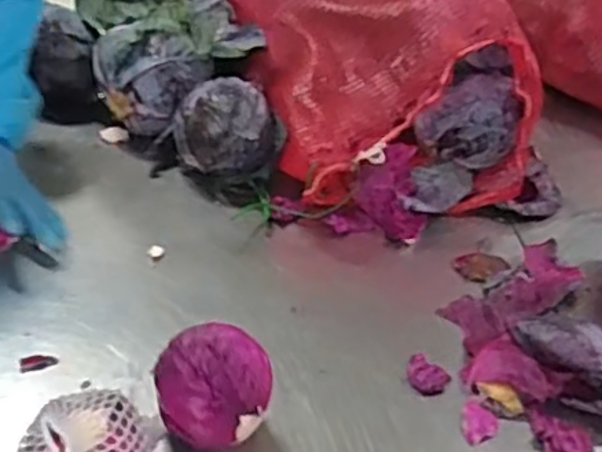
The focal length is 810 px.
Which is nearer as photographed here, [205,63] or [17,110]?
[17,110]

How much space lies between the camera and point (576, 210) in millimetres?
1133

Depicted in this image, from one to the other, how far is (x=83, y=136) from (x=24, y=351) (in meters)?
0.384

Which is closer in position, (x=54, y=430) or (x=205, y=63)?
(x=54, y=430)

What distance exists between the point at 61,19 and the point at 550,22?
0.780m

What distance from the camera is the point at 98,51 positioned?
3.547 ft

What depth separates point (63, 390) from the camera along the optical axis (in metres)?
0.777

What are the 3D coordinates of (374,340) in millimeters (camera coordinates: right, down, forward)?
(78, 122, 887)

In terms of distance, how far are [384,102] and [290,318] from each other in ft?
1.048

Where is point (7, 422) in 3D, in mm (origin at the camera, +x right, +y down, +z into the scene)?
(-269, 180, 741)

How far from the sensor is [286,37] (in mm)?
1105

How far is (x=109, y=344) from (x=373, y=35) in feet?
1.751

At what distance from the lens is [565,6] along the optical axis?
1321 mm

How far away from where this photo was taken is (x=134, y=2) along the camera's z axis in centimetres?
121.9

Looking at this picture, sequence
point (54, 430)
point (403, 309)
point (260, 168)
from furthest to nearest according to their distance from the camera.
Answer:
point (260, 168) > point (403, 309) > point (54, 430)

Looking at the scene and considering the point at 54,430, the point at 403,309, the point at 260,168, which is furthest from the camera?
the point at 260,168

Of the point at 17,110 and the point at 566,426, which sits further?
the point at 17,110

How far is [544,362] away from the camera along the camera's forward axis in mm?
866

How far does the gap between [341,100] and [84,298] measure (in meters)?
0.407

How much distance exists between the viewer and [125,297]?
2.890 ft

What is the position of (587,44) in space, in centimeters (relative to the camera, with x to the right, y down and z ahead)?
(46.1, -29.3, 132.6)

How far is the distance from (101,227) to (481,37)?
51.2 centimetres

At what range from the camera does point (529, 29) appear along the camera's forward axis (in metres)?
1.372
